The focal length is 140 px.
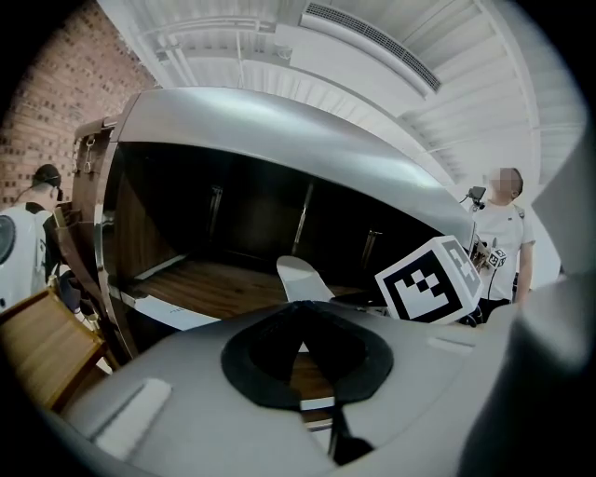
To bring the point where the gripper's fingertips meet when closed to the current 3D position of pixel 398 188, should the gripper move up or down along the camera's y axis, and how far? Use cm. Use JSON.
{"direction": "up", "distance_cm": 11.2}

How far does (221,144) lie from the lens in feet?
0.379

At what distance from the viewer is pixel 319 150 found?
13.0cm

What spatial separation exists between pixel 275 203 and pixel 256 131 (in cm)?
44.0

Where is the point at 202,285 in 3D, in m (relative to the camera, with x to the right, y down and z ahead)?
(-0.206, 0.110, 0.259)

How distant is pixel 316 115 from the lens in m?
0.121

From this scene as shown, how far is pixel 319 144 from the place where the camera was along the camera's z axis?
0.129m

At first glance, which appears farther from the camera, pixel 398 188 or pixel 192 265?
pixel 192 265

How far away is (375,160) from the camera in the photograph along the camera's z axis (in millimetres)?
140

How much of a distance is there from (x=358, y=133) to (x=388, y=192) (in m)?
0.078

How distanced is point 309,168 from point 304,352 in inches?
10.50

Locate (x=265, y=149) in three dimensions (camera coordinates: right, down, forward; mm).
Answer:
(-32, -84, 123)

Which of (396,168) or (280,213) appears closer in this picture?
(396,168)

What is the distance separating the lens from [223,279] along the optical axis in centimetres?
31.6

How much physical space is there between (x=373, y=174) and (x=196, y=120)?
0.206 metres

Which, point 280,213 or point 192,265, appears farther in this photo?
point 280,213

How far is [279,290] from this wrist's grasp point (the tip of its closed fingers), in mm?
254

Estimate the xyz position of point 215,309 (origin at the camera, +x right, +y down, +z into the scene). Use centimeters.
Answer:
(-14.3, 13.0, 20.6)

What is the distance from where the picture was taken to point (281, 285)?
37.2 centimetres

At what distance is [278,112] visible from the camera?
11.6 cm

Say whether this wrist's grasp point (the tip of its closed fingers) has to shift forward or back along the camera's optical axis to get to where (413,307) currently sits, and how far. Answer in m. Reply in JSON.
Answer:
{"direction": "back", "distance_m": 0.023}

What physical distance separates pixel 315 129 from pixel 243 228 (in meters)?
0.493

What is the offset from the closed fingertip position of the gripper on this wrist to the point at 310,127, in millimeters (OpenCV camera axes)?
(5, -164, 14)

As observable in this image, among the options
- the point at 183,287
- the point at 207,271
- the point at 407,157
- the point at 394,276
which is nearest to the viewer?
the point at 394,276

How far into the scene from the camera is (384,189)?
0.149 meters

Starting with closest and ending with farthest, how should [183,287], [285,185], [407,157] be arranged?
1. [407,157]
2. [183,287]
3. [285,185]
